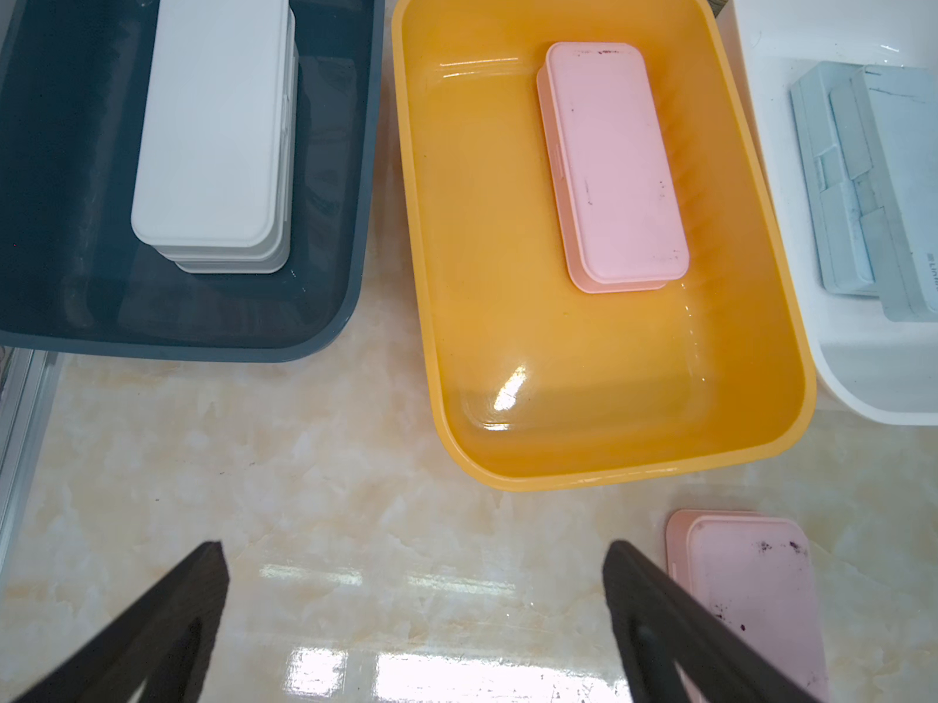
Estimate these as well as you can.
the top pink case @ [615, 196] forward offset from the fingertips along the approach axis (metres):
0.260
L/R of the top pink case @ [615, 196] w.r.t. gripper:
right
